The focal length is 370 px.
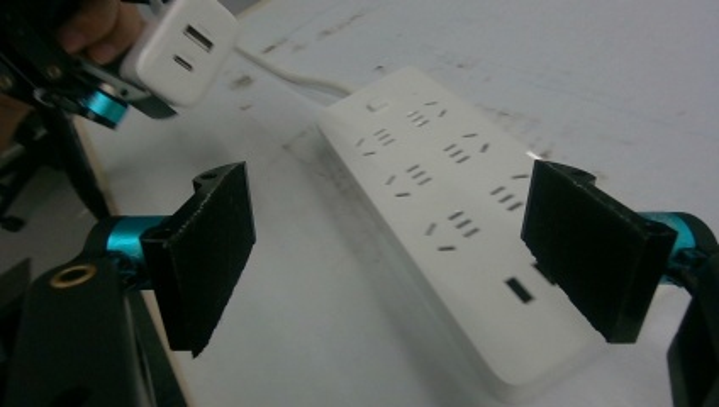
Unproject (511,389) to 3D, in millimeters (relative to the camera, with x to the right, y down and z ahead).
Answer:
(57, 70, 137)

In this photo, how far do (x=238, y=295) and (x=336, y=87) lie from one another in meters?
0.192

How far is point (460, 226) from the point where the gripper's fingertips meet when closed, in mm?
78

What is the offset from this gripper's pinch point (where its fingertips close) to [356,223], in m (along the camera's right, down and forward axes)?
(-0.010, 0.006, 0.124)

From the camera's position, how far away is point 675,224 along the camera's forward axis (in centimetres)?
8.1

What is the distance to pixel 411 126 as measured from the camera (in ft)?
0.771

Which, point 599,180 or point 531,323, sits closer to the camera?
point 531,323

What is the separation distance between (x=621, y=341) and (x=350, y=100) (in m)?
0.229

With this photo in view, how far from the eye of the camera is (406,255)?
186 mm

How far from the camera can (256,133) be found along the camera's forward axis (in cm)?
33.4

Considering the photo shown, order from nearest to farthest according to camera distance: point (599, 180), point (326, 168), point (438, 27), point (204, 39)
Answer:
point (204, 39), point (599, 180), point (326, 168), point (438, 27)

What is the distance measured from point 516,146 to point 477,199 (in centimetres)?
4.1

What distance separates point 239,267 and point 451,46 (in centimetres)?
30.7

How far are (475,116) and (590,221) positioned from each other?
0.500ft

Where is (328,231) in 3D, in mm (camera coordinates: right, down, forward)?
(-20, 18, 238)

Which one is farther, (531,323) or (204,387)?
(204,387)

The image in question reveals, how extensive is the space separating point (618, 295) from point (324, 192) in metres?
0.203

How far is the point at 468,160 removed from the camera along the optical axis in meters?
0.204

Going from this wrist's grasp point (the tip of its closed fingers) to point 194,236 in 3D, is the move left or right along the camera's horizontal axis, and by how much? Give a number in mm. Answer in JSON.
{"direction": "left", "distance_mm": 44}

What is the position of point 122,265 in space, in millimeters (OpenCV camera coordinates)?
(-49, 13, 76)

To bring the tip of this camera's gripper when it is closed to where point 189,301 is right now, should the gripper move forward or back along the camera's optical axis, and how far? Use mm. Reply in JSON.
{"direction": "back", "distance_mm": 38}

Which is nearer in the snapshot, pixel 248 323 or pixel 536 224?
pixel 536 224

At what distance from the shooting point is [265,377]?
0.190 m

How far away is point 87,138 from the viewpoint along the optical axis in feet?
1.397

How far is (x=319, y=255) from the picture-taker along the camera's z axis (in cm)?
22.9

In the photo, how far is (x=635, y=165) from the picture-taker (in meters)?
0.207

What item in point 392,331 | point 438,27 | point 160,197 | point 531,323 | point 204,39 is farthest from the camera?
point 438,27
